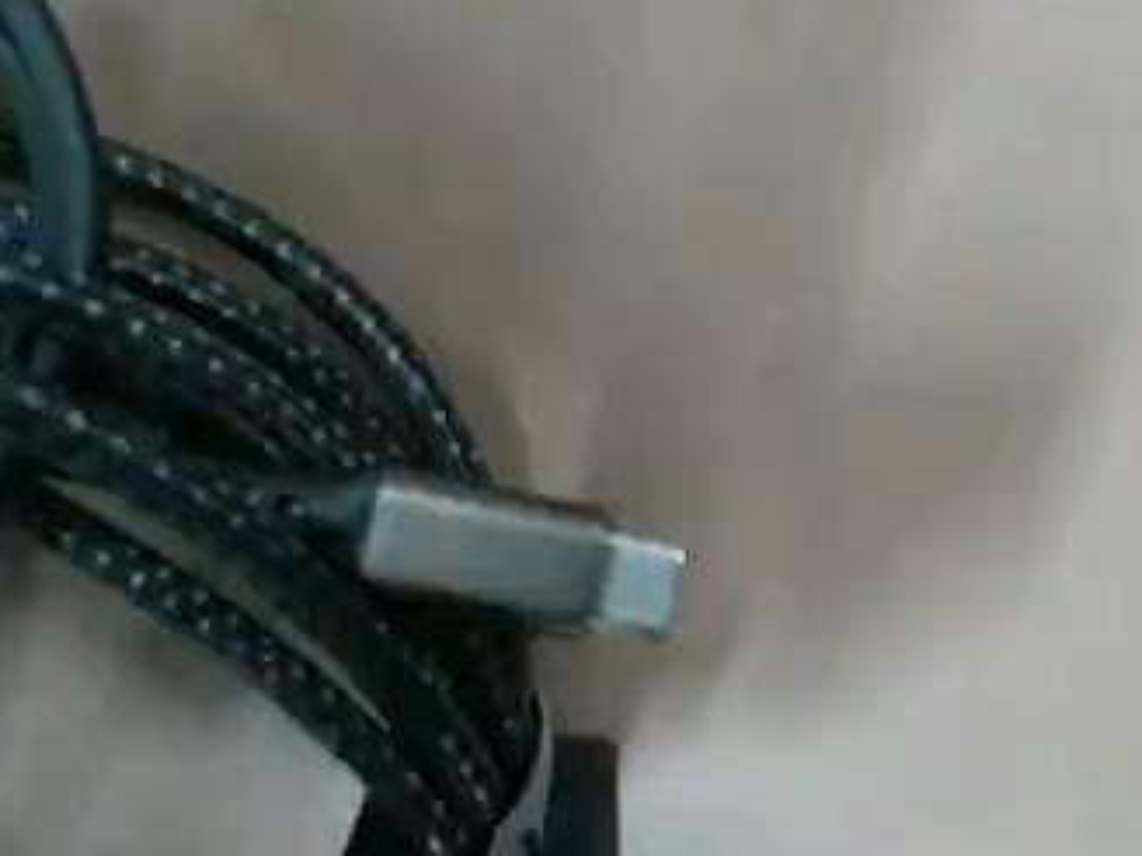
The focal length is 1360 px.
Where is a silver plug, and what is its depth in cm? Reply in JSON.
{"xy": [523, 555], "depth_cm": 11.4}
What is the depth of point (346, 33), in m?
0.137
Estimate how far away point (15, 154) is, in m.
0.136
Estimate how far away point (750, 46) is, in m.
0.137
